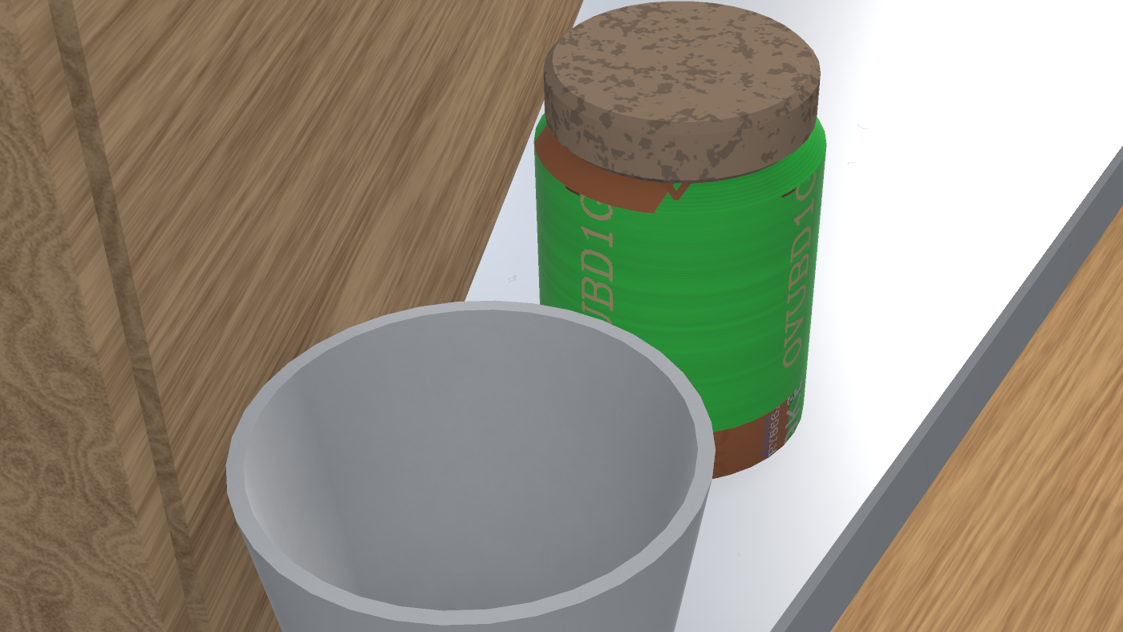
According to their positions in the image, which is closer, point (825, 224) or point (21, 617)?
point (21, 617)

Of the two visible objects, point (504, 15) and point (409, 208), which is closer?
point (409, 208)

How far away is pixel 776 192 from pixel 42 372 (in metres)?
0.167

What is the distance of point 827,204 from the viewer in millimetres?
496

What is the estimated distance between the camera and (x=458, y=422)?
1.052ft

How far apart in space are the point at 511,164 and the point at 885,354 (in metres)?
0.139

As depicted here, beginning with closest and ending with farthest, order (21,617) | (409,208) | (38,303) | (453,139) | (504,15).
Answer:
(38,303)
(21,617)
(409,208)
(453,139)
(504,15)

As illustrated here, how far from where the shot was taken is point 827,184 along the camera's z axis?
50.5 centimetres

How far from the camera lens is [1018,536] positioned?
56.86 inches

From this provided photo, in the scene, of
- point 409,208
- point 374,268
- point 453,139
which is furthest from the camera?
point 453,139

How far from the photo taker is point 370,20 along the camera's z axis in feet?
1.126

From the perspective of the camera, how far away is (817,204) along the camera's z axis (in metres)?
0.365

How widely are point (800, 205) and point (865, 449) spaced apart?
3.14 inches

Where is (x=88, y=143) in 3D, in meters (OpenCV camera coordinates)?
(-0.066, -0.024, 0.224)

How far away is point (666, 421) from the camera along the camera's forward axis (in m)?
0.294

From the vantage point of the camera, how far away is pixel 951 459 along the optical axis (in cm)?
152.9

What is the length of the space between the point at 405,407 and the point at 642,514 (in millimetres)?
51

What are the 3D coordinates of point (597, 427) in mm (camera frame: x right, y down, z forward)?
(7, 22, 313)

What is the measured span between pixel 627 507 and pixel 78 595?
0.104 meters

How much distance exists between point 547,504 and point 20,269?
13.2 cm

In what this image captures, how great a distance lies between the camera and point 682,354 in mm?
364

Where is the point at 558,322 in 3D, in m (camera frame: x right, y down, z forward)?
(-0.001, 0.001, 0.307)

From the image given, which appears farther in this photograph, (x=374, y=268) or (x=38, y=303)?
(x=374, y=268)
